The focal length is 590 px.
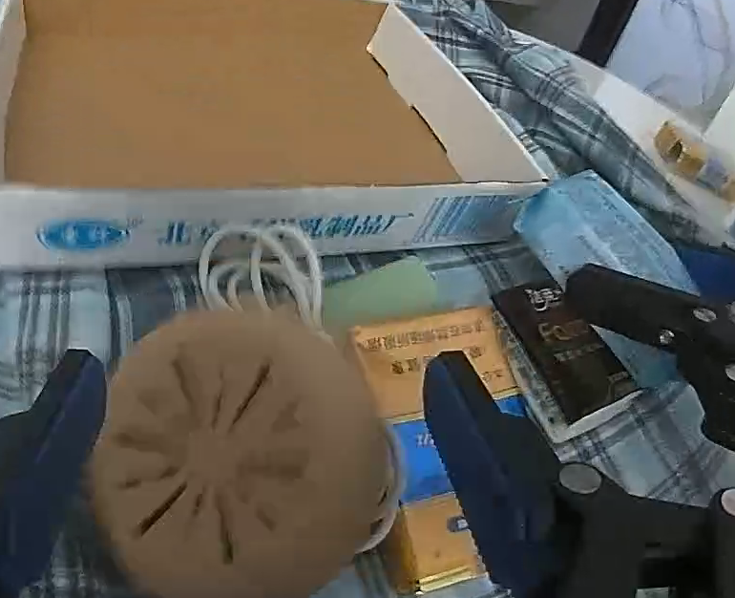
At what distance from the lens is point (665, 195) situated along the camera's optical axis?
0.32 metres

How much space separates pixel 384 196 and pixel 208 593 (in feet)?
0.50

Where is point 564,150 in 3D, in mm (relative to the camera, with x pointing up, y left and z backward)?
(87, -125, -344)

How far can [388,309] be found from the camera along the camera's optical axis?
0.22 metres

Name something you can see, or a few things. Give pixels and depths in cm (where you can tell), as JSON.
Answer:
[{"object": "pack", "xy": [598, 230], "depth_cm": 18.0}, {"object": "coiled white cable", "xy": [260, 268]}, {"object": "black box", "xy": [560, 353], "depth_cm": 21.9}, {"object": "gold-and-blue box", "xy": [425, 353]}, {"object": "green block", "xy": [378, 288], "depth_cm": 22.2}, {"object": "open cardboard box", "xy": [221, 210], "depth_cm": 19.0}]

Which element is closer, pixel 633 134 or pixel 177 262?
pixel 177 262

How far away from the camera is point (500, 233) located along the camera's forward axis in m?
0.28

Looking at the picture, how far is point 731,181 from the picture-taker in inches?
17.00

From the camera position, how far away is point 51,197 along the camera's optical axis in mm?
157

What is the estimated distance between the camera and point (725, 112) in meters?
0.56

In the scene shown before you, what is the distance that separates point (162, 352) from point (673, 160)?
17.51 inches

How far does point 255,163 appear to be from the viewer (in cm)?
26.2

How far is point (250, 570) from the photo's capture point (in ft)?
0.38

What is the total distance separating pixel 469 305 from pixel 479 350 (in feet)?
0.20

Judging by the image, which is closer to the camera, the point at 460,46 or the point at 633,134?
the point at 460,46

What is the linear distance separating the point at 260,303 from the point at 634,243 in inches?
5.02

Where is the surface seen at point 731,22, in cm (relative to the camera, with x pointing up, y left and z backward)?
(79.5, -121.5, -146.2)

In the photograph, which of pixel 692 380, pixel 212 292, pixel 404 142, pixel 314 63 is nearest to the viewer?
pixel 692 380
